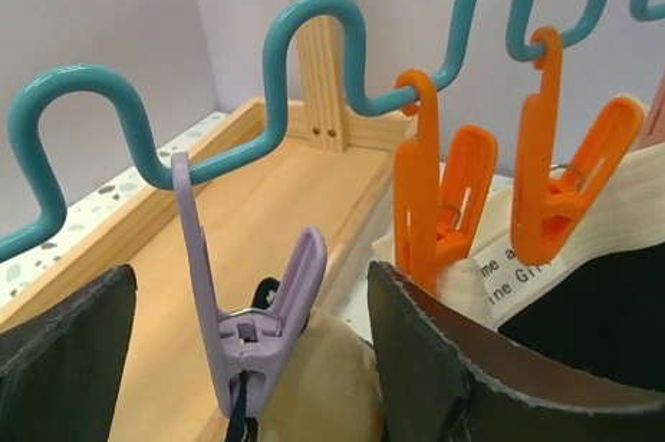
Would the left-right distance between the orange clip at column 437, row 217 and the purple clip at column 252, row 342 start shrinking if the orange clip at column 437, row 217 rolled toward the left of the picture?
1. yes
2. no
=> 1. yes
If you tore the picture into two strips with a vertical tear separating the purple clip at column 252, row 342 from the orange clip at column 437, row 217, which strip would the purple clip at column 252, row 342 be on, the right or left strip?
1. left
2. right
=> 1. left
